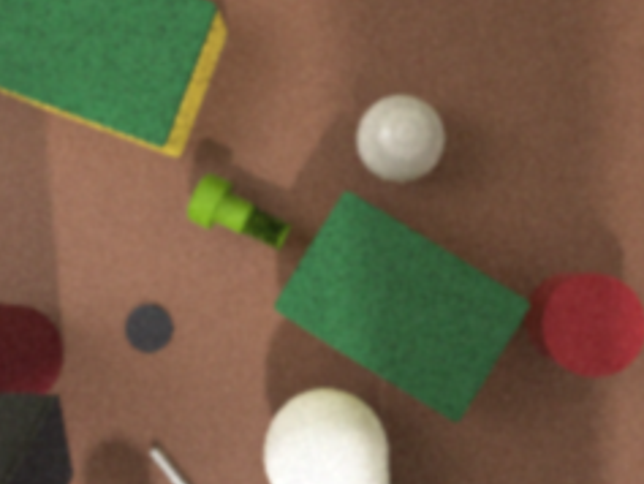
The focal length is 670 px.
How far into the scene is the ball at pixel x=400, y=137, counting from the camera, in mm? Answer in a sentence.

The ball at pixel x=400, y=137 lies at roughly 293 mm from the camera.

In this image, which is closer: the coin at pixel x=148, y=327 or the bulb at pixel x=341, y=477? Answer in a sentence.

Of the coin at pixel x=148, y=327 and the bulb at pixel x=341, y=477, the lower depth value goes to the bulb.

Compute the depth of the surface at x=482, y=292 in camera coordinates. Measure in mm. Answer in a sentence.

The surface at x=482, y=292 lies at roughly 293 mm from the camera.

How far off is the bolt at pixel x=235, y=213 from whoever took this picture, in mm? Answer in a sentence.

The bolt at pixel x=235, y=213 sits 312 mm from the camera.

